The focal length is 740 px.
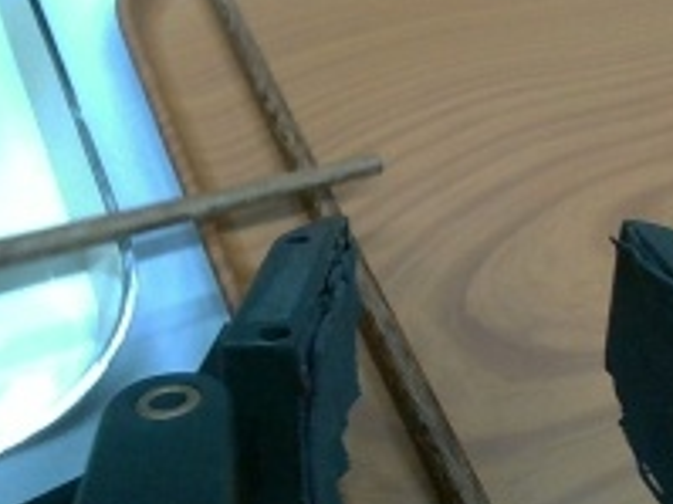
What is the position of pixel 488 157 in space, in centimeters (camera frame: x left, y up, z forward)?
(-3.8, 2.4, 18.1)

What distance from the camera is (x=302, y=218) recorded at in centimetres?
16.7

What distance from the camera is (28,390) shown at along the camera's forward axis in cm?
14.3

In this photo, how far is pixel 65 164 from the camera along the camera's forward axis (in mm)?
165

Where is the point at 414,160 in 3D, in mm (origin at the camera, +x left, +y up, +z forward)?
(-19, 22, 178)

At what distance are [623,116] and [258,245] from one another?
0.349 feet

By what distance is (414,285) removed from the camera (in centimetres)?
16.1

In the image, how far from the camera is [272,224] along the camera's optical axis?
16.5 cm

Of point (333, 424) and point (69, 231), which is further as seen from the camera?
point (69, 231)

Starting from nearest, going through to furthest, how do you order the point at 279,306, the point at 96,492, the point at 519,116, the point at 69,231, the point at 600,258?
1. the point at 96,492
2. the point at 279,306
3. the point at 69,231
4. the point at 600,258
5. the point at 519,116

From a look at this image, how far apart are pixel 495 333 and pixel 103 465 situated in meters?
0.106

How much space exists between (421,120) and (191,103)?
56 millimetres

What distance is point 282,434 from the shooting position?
7.8 centimetres

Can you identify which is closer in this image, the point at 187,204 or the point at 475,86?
the point at 187,204

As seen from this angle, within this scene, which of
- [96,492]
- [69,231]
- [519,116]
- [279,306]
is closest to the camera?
[96,492]

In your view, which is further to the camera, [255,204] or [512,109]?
[512,109]

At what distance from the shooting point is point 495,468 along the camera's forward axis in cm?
14.2

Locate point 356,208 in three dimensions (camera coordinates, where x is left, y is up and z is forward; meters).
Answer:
(-0.005, 0.010, 0.170)

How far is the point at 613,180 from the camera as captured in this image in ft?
0.596

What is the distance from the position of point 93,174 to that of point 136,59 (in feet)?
0.114

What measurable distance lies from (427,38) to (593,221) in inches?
2.69

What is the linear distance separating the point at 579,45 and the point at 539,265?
7.8cm

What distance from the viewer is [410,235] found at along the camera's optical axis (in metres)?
0.167
